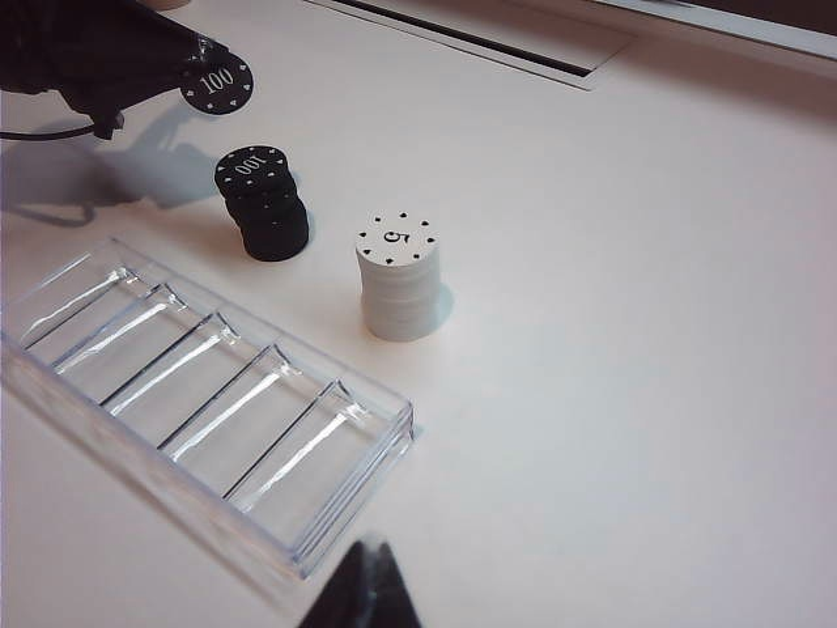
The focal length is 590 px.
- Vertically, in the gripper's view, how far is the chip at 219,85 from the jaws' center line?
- 17 mm up
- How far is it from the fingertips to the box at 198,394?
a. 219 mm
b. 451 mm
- a.
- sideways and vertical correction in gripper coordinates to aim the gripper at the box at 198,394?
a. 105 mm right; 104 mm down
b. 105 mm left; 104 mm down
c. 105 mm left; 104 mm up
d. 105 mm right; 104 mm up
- b.
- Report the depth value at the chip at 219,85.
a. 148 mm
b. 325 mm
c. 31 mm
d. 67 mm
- b.
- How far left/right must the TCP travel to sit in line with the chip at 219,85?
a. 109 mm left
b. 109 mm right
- a.
